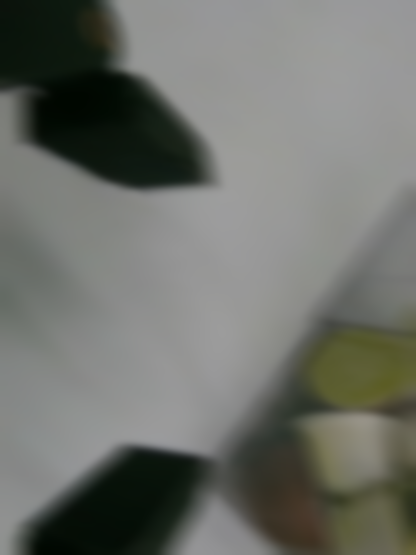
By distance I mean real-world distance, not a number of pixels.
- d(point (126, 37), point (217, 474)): 278mm
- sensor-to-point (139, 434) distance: 225mm
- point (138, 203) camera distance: 209mm
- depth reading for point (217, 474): 265mm
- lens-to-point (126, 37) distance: 193mm
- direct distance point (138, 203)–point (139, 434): 136mm
